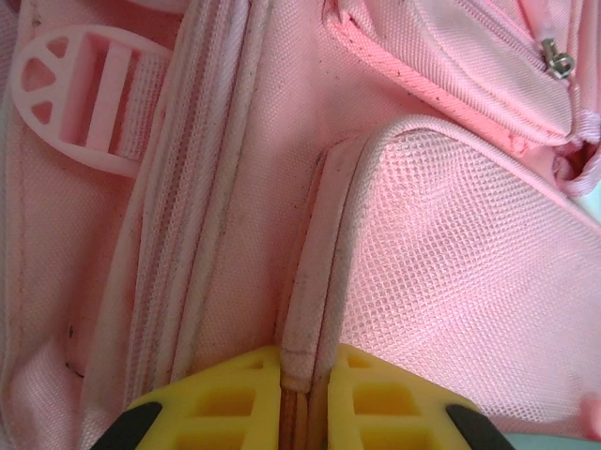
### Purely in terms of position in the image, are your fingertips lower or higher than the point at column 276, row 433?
Higher

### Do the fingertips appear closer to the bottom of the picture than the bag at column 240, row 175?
Yes

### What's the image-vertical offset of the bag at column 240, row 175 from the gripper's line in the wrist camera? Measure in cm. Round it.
Up 4 centimeters

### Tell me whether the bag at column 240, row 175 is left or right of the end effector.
Left

